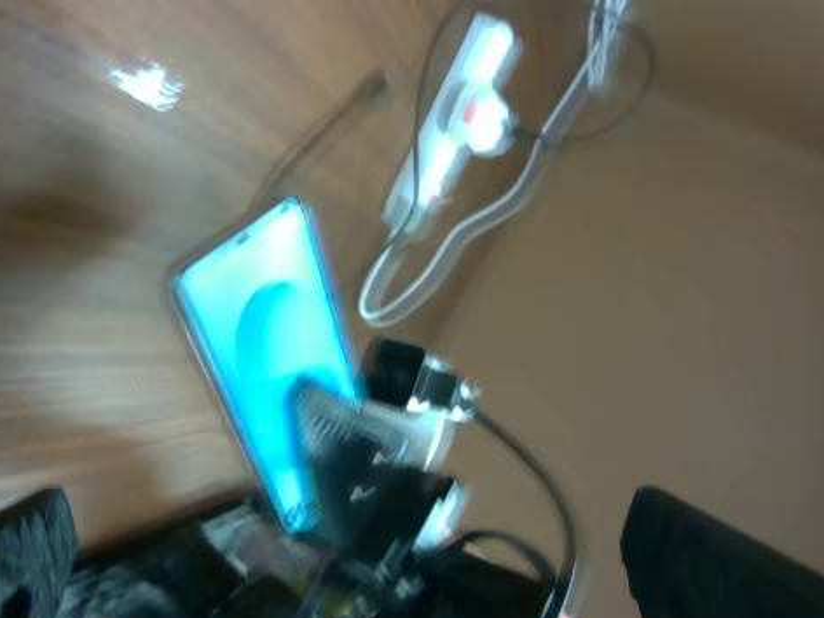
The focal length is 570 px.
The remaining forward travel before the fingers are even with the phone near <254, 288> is 15.1 centimetres.
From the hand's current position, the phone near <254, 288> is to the left.
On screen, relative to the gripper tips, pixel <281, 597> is lower.
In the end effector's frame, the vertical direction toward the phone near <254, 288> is down.
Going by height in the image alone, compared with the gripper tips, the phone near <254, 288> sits higher.
